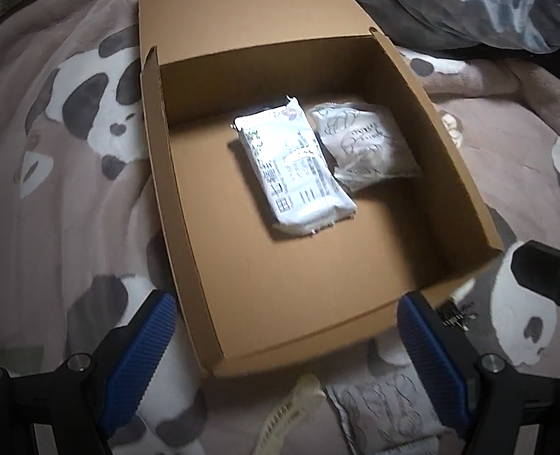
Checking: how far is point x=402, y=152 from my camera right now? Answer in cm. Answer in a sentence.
In camera coordinates, point x=402, y=152 has a depth of 28.7 centimetres.
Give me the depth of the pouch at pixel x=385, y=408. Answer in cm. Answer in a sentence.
The pouch at pixel x=385, y=408 is at a depth of 24.2 centimetres.
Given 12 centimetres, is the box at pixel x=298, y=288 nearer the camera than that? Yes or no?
no
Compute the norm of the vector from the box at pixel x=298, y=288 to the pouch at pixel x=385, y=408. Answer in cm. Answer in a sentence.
The vector from the box at pixel x=298, y=288 to the pouch at pixel x=385, y=408 has a length of 12.9 centimetres.
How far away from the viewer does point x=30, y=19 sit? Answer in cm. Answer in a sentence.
The camera is separated from point x=30, y=19 by 30.5 centimetres.
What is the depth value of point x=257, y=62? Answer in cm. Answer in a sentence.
The depth of point x=257, y=62 is 27.7 centimetres.
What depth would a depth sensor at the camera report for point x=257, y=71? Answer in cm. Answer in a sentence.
Relative to the camera, point x=257, y=71 sits at a depth of 28.8 centimetres.
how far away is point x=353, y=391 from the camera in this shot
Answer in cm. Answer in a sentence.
In this image, the depth of point x=353, y=391 is roughly 26.4 centimetres.
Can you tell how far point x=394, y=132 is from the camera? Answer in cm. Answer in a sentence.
In camera coordinates, point x=394, y=132 has a depth of 28.7 centimetres.
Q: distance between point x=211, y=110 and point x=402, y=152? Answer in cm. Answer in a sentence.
The straight-line distance between point x=211, y=110 and point x=402, y=152 is 19.1 centimetres.
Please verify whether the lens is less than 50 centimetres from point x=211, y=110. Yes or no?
yes
